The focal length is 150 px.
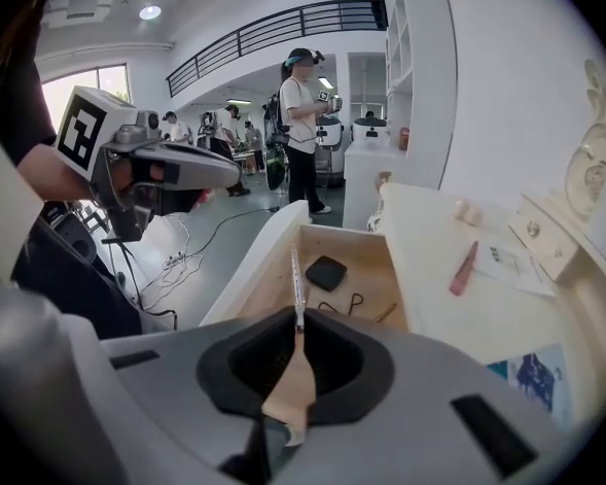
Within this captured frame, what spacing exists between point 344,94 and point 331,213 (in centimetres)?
232.9

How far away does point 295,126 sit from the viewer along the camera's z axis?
1.003 meters

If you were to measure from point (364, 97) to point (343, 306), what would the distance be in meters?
3.814

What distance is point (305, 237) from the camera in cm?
35.3

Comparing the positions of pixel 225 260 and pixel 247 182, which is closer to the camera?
pixel 225 260

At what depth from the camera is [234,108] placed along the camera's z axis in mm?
1792

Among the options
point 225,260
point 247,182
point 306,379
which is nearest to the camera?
point 306,379

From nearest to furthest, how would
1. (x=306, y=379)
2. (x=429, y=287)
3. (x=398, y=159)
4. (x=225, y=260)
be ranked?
(x=429, y=287) → (x=306, y=379) → (x=398, y=159) → (x=225, y=260)

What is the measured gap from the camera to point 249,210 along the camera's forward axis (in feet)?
6.456

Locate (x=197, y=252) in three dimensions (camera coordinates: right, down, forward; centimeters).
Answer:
(-105.6, 11.1, 137.4)

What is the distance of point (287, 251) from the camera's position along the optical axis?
299 millimetres

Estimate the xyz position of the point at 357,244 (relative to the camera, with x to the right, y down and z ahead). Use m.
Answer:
(0.115, 0.005, 0.317)

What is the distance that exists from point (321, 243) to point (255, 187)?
2605 mm

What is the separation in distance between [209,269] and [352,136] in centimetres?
259.9

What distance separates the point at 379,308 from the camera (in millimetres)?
254

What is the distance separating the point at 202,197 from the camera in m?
0.163

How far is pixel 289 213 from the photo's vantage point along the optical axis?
1.097 feet

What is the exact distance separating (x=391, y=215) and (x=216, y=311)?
0.954 feet

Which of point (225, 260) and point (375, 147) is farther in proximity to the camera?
point (225, 260)

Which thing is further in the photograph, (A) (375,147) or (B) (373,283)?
(A) (375,147)

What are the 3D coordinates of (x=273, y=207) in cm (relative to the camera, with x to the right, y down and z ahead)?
(-39.5, -46.0, 198.6)

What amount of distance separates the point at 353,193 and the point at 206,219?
185.5 centimetres

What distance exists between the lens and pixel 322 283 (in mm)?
290
